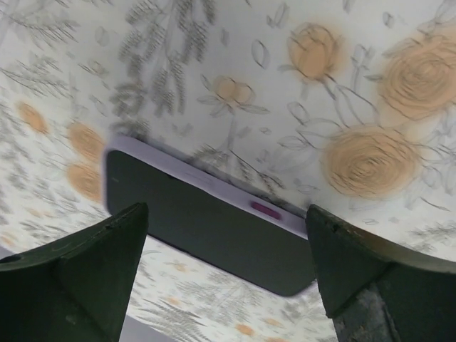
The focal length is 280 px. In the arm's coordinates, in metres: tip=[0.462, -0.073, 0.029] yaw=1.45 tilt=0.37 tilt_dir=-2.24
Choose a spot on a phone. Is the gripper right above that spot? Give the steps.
Phone: at (221, 224)
Going straight down, the gripper lands at: (228, 202)
Gap right in the picture ≈ -0.005 m
Gap up in the picture ≈ -0.021 m
Picture right, in the arm's axes = (cos(yaw), sin(yaw)) = (cos(1.45), sin(1.45)) = (0.121, 0.993)
Picture up, in the arm's axes = (-sin(yaw), cos(yaw)) = (-0.993, 0.121)
Move = gap right × picture right + gap up × picture up = -0.005 × (0.121, 0.993) + (-0.021) × (-0.993, 0.121) = (0.020, -0.008) m
Goal = tip + move = (0.462, -0.073) + (0.020, -0.008) = (0.482, -0.081) m
Distance to move = √(0.020² + (-0.008)²) = 0.022 m
Lined up (within 0.02 m)? 0.022 ≥ 0.02, so no
